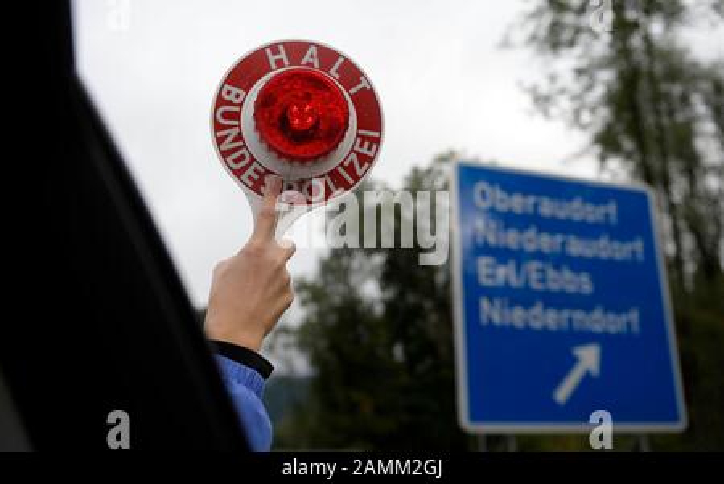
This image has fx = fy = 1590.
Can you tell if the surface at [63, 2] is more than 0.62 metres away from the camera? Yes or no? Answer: yes
